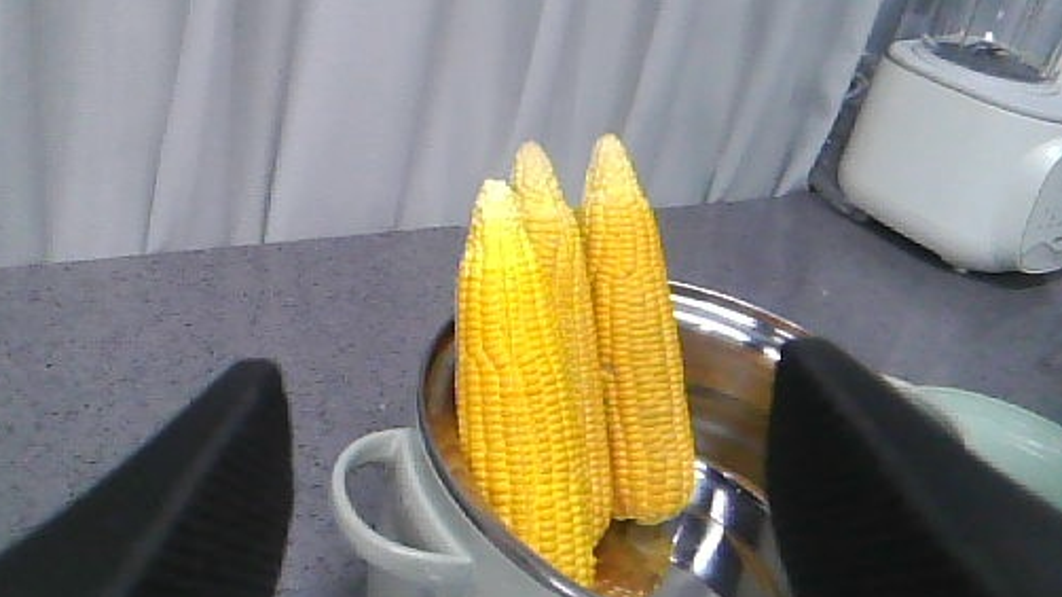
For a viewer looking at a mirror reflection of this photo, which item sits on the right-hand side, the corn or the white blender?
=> The corn.
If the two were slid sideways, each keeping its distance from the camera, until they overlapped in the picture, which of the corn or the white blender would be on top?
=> The corn.
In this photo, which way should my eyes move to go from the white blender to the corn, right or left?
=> Left.
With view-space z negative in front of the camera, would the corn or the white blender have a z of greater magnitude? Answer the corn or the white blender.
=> The white blender.
